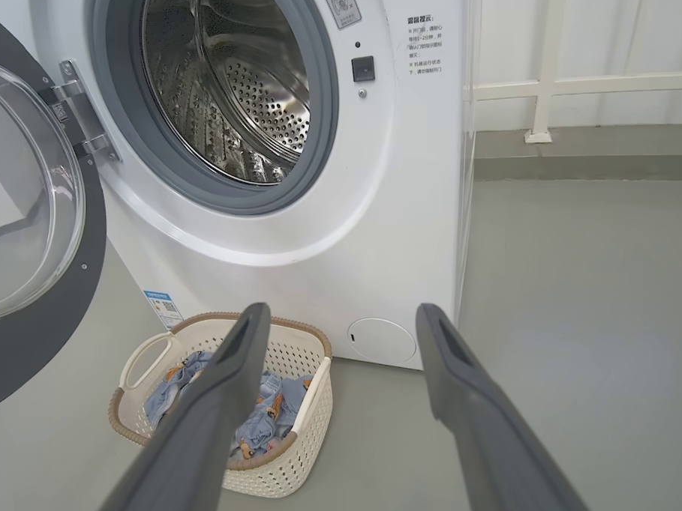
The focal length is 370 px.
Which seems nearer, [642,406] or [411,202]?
[411,202]

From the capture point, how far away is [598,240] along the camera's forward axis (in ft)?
2.602

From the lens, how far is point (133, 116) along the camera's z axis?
47.0cm

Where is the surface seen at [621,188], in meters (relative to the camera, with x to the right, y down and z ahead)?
(0.712, -0.170, 0.950)

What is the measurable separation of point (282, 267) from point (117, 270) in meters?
0.725

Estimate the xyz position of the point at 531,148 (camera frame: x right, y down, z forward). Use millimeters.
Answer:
(528, -297, 1044)

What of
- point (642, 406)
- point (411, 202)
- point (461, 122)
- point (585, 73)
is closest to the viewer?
point (461, 122)

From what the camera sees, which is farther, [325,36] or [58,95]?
[58,95]

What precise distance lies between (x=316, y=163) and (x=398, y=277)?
0.561 feet

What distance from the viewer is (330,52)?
0.349 m

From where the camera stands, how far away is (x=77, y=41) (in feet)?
1.364

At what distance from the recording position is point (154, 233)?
570mm

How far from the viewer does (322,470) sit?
48.7 centimetres

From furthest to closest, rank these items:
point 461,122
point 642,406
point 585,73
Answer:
point 585,73
point 642,406
point 461,122

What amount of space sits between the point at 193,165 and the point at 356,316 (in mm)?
318

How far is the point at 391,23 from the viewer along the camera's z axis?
305 millimetres

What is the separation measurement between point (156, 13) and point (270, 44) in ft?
0.729

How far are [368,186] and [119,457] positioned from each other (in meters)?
0.548

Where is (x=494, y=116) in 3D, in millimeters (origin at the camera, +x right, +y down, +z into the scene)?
(450, -409, 1101)

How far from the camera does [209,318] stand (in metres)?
0.593

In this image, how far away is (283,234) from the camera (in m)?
0.508

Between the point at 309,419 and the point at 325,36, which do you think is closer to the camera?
the point at 325,36

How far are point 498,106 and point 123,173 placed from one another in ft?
3.276
